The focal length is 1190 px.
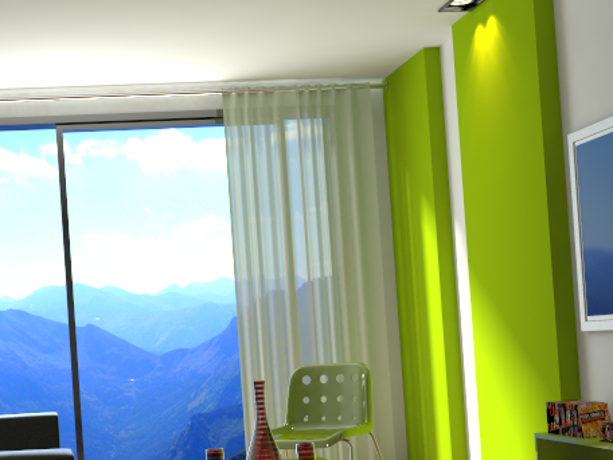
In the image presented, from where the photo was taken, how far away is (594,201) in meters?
5.58

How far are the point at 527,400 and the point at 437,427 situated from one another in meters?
1.45

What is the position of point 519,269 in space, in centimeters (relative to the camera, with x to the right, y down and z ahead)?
(109, 21, 625)

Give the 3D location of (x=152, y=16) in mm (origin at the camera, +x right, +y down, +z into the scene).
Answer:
(-813, -1116, 6339)

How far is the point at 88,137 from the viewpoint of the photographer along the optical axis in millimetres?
14114

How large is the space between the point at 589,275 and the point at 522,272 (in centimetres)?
60

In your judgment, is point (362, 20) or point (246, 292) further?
point (246, 292)

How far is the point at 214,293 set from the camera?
14101 millimetres

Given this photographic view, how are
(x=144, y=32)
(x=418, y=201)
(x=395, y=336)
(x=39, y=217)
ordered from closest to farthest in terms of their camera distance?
1. (x=144, y=32)
2. (x=418, y=201)
3. (x=395, y=336)
4. (x=39, y=217)

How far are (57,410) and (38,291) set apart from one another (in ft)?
4.67

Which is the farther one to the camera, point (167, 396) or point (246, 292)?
point (167, 396)

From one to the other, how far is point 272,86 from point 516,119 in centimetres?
233

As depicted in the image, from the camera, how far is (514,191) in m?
6.28

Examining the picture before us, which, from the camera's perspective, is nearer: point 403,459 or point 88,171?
point 403,459

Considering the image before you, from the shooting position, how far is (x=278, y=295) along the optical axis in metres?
7.98

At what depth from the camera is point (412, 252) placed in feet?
26.0

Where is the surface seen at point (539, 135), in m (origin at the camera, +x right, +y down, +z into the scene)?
(1.12, -0.45, 5.96)

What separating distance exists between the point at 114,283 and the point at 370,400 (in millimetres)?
8431

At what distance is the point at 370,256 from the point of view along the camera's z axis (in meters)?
8.14

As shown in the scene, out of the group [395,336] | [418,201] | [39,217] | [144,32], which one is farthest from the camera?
[39,217]

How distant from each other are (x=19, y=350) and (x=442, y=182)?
762cm

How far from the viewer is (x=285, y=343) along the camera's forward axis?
26.2 ft

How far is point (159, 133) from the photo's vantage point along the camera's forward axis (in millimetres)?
14253
